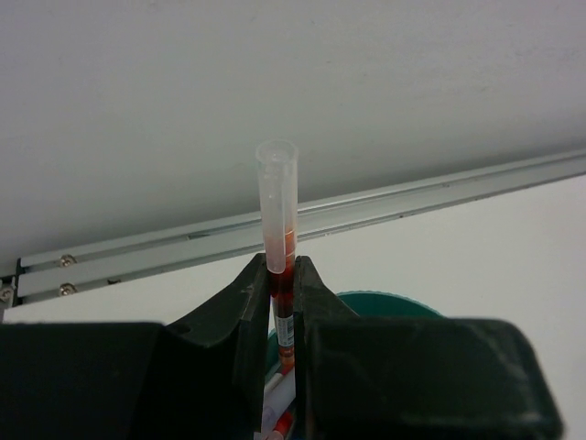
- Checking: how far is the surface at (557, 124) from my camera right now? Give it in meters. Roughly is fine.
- ~0.48 m.
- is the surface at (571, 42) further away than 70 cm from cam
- No.
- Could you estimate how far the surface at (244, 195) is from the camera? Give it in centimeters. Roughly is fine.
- ~37 cm.
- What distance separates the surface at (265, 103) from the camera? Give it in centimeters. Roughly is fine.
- ~30 cm.
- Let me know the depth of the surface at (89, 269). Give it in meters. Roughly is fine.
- ~0.31 m.
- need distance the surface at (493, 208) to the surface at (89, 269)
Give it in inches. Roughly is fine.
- ~16 in.
